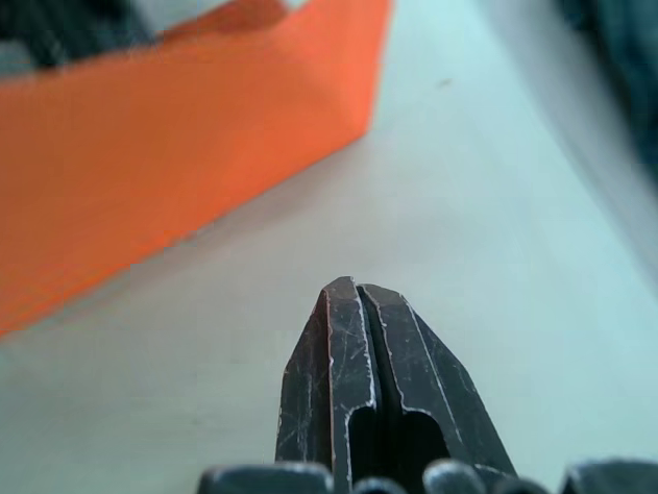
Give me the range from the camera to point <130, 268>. 15cm
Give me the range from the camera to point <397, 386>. 6cm
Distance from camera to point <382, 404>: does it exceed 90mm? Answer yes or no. no
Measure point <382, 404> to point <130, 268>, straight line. 12cm
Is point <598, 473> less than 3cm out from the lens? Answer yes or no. no
